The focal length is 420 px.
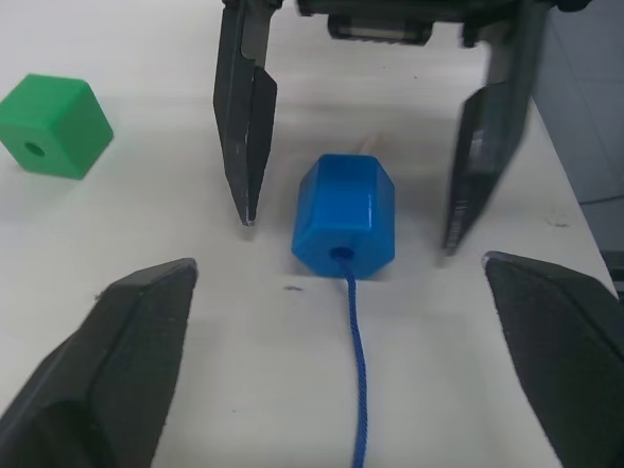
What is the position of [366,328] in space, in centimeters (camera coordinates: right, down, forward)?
(1.7, 2.9, 13.1)

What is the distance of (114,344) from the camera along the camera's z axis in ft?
0.20

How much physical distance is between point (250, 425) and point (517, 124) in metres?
0.11

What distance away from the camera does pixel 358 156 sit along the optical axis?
13.3cm

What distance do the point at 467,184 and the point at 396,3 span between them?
0.06m

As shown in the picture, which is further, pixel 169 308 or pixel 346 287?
pixel 346 287

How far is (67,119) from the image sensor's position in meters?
0.16

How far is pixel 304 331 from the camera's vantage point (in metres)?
0.13

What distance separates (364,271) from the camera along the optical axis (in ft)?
0.44

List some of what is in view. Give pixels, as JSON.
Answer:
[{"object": "dark-blue lace", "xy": [362, 384]}]

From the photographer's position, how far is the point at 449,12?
123 mm

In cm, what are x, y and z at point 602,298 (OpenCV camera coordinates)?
(4.8, 1.1, 7.0)

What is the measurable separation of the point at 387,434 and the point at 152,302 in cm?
7.4

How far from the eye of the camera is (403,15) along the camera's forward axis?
12.8 centimetres

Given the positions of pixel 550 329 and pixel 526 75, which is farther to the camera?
pixel 526 75

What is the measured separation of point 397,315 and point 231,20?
0.352ft

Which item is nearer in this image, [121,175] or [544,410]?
[544,410]

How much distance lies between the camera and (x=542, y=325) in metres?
0.08
